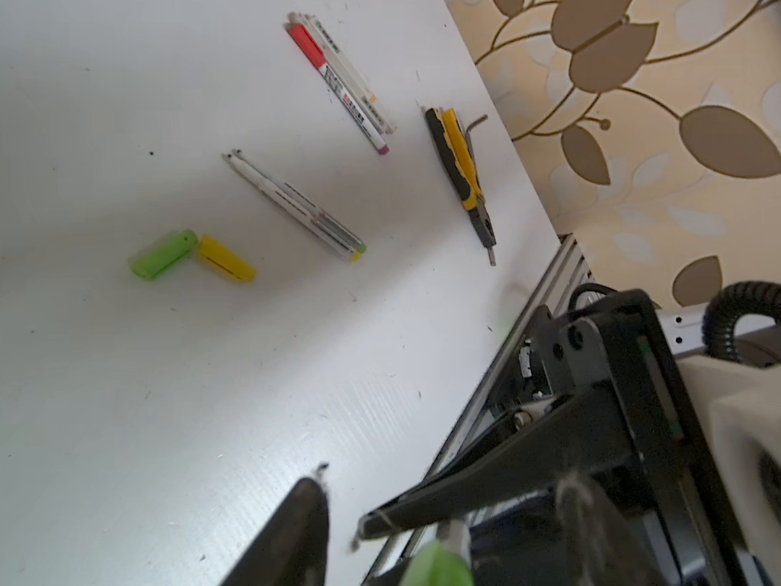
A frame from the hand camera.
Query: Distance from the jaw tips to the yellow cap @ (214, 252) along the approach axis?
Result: 21.9 centimeters.
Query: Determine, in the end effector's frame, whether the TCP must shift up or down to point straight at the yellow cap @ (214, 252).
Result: Down.
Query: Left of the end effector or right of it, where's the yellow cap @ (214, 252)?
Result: Left.
